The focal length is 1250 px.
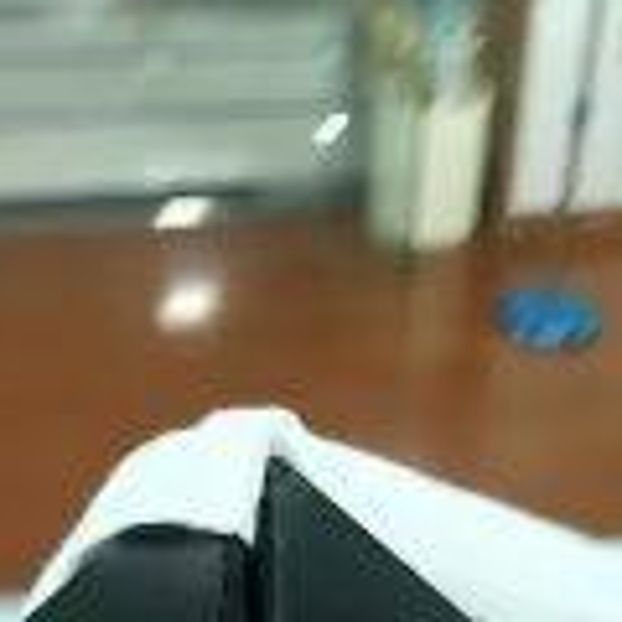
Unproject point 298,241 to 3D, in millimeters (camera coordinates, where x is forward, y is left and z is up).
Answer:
(1572, 16, 88)

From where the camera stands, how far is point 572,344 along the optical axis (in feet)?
4.522

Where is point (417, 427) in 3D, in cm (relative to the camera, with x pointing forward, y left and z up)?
(122.9, -10.4, -11.5)

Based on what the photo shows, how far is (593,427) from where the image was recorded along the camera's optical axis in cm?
124.3

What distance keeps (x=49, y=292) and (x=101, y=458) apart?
0.331 m

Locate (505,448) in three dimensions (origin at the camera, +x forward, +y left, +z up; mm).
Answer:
(1207, -187, -133)

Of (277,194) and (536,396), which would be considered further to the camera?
(277,194)

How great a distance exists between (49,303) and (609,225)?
733mm

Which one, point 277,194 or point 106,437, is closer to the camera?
point 106,437

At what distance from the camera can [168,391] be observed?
1.266 metres

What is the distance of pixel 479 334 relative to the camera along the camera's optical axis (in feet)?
4.573

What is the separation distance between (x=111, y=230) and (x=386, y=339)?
0.414 meters

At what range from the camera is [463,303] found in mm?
1453

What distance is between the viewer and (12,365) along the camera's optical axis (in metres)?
1.296

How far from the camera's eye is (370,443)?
1.202m

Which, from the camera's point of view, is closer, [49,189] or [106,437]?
[106,437]

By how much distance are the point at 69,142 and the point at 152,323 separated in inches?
11.47

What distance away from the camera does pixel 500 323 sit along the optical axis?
1411 mm

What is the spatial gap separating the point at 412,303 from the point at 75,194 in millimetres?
446

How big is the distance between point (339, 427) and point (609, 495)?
261 mm

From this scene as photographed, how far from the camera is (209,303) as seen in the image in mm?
1428
